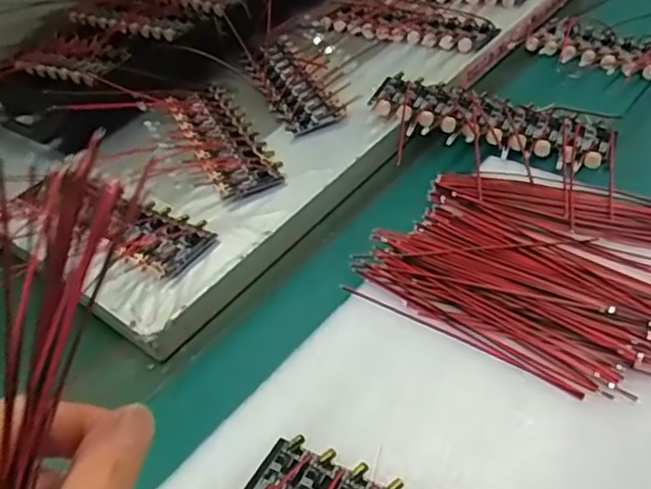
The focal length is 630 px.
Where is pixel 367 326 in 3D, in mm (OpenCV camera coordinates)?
(21, 42, 327)

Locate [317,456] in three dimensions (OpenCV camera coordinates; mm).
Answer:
(-3, 90, 271)

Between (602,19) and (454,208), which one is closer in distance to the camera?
(454,208)

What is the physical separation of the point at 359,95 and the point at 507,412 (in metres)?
0.26

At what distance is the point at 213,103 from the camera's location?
50.3 cm

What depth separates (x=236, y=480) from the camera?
270mm

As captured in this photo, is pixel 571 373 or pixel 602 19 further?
pixel 602 19

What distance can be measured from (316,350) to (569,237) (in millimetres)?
151

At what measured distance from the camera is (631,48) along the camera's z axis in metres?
0.51

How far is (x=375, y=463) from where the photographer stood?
266 millimetres

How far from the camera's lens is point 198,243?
377 millimetres

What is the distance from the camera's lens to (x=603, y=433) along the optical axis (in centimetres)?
26.2

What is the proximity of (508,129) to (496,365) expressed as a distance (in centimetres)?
19.3

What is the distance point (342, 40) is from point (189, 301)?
0.32 meters

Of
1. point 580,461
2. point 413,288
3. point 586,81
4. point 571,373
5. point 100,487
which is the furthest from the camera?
point 586,81

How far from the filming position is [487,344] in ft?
1.00

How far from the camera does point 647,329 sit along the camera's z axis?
0.29 m

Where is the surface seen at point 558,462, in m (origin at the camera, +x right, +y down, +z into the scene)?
(0.094, 0.088, 0.256)

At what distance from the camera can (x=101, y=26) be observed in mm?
598

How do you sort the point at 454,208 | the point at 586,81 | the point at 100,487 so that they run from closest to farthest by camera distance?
the point at 100,487 < the point at 454,208 < the point at 586,81

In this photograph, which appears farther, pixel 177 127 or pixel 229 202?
pixel 177 127

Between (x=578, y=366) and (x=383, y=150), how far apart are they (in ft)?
0.65

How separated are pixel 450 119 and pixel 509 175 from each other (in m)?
0.07
